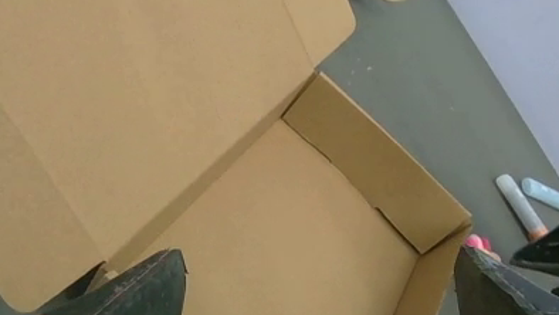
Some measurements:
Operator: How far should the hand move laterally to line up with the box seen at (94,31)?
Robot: 11.5 cm to the left.
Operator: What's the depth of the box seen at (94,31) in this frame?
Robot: 28.3 cm.
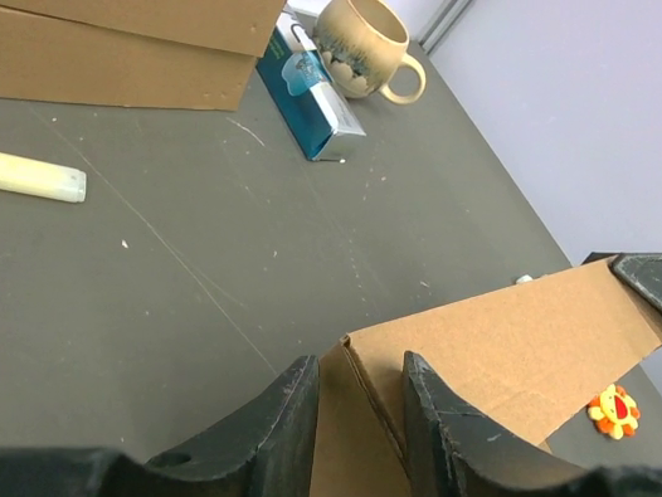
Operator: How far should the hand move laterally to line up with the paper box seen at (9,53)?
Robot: 21.9 cm to the left.
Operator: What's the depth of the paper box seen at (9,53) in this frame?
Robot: 30.3 cm.
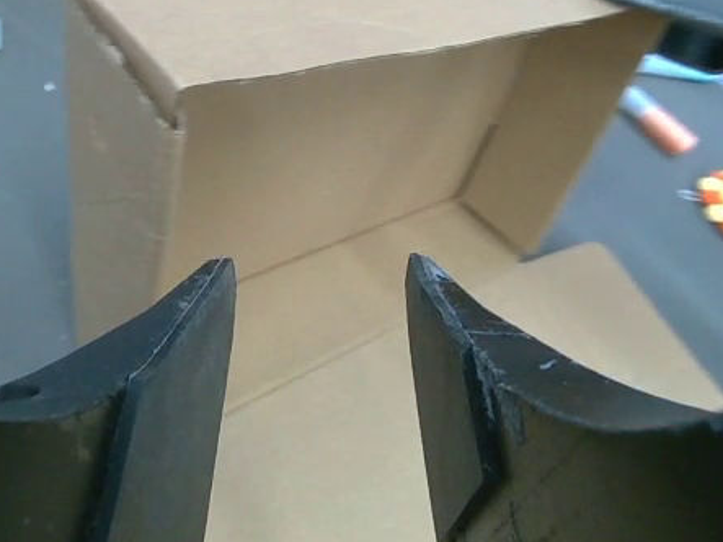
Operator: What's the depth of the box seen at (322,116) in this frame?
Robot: 28.2 cm.
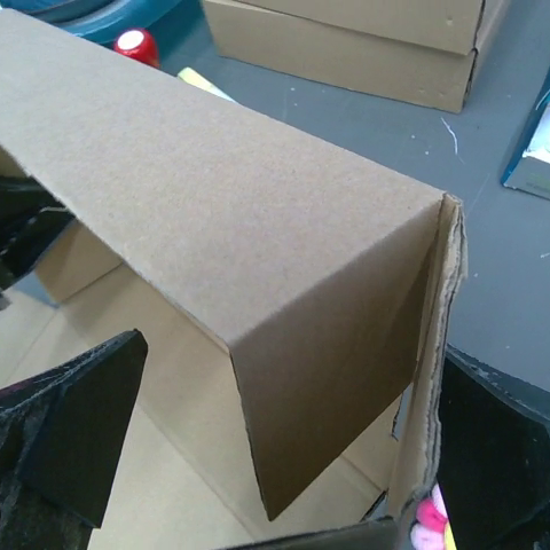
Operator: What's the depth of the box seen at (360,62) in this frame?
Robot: 39.1 cm.
